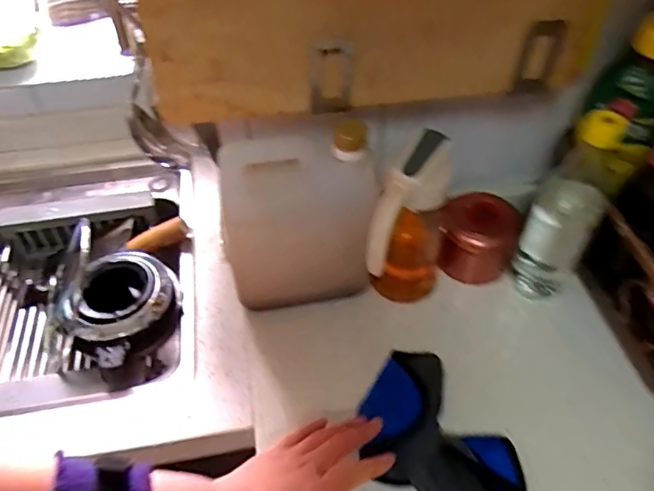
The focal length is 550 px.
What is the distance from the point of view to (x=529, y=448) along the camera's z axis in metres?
0.554

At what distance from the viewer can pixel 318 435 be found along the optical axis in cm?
47.8

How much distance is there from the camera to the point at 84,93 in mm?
855

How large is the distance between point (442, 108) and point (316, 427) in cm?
33.6

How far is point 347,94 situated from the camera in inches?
20.47

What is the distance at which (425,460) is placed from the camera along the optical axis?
1.703 feet

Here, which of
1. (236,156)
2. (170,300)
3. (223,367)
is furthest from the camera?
(170,300)

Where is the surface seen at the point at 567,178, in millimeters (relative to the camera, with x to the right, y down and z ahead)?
(260, -73, 590)

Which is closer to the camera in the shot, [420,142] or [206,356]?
[420,142]

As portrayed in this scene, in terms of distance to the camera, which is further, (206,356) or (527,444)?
(206,356)

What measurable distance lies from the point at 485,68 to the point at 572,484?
0.419 meters

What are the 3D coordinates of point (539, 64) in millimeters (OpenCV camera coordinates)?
(207, -177, 532)

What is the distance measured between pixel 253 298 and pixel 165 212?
252 mm

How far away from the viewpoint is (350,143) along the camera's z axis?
1.714 feet

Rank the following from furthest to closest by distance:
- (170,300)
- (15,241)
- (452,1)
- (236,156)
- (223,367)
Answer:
(15,241)
(170,300)
(223,367)
(236,156)
(452,1)

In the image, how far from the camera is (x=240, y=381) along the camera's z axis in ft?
1.958

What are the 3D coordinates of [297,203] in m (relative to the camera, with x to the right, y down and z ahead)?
(-0.032, -0.045, 0.593)

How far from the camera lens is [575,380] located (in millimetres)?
604

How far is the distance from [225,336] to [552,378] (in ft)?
1.240

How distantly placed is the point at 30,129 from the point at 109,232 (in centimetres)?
21.9

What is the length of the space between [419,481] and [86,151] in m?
0.721

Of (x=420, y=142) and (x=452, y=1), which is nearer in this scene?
(x=452, y=1)

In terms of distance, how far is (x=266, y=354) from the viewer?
2.147 feet
